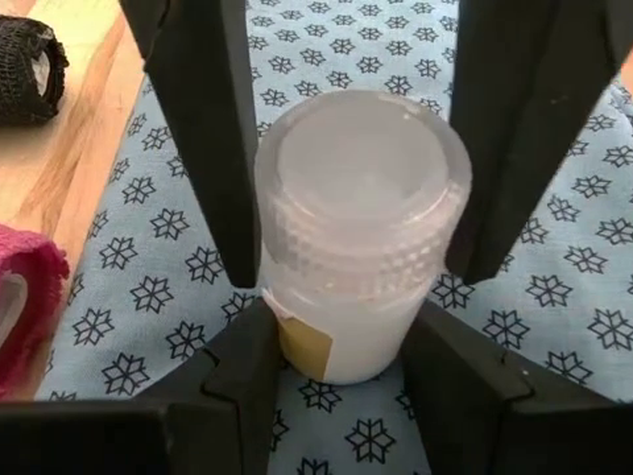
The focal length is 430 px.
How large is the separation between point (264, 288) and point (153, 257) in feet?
0.126

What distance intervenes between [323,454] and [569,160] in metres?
0.112

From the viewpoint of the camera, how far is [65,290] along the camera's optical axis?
0.118 meters

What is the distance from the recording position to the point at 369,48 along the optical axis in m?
0.160

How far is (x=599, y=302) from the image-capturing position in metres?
0.108

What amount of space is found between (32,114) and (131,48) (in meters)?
0.064

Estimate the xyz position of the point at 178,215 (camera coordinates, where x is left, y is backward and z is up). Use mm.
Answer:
(38, -117, 6)

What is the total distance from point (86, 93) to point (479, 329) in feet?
0.560

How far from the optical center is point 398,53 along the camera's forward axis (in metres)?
0.159

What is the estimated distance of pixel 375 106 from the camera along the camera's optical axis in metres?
0.074

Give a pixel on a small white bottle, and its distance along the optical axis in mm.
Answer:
(359,238), 63 mm

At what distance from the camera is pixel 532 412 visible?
0.055 meters

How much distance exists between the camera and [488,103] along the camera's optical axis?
67 mm

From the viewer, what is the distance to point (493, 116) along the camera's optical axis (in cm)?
6.6

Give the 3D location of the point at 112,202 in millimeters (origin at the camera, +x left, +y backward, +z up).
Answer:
(58, -118, 10)

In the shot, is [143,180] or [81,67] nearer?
[143,180]

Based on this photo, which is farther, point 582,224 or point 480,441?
point 582,224
